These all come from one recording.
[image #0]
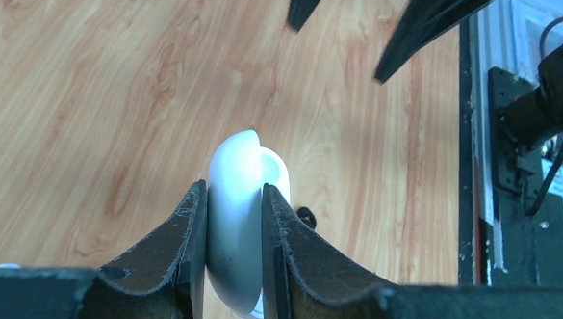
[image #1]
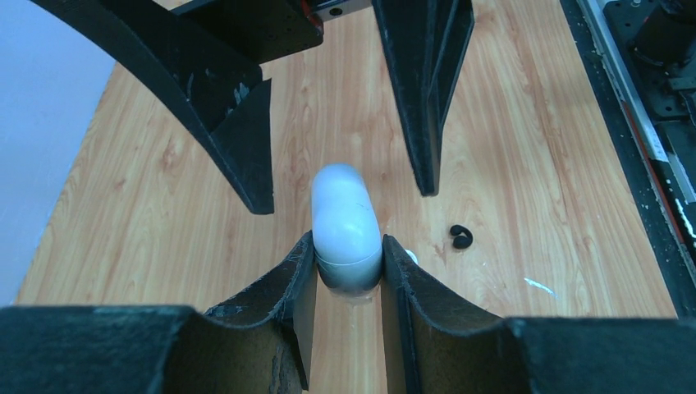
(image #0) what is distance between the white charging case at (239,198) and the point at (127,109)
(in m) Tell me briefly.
Best guess: 0.316 m.
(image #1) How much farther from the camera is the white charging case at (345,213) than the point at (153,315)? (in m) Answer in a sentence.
That's about 0.089 m.
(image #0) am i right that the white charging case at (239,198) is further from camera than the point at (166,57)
No
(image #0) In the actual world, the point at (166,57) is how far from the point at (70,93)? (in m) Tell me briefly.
Straight line: 0.112 m.
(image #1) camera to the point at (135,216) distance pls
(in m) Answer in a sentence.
I'd say 0.448 m.
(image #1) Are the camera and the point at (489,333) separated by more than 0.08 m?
No
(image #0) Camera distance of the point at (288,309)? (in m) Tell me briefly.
About 0.088 m from the camera.
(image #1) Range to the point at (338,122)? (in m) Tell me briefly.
0.469 m from the camera.
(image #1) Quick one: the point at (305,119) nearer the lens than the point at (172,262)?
No
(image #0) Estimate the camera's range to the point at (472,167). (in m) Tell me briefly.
Roughly 0.553 m from the viewpoint.
